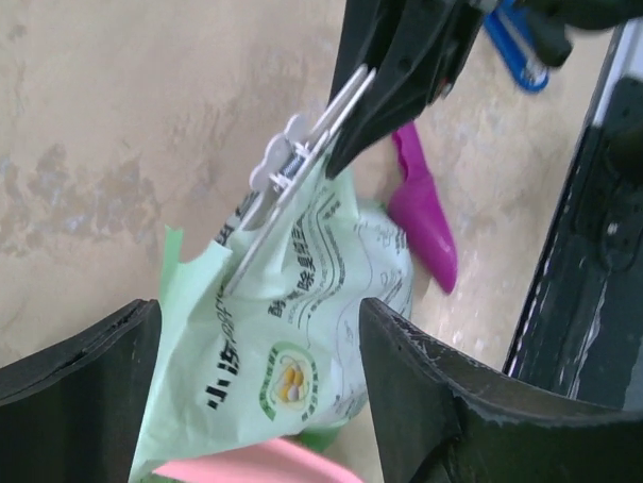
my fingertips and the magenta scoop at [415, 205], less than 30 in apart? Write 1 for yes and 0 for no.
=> 1
